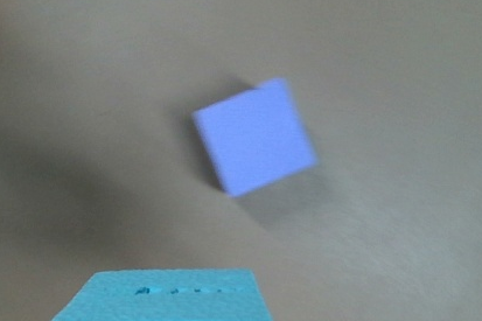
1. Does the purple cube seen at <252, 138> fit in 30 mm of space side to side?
No.
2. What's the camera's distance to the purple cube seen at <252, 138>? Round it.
Estimated at 0.29 m.
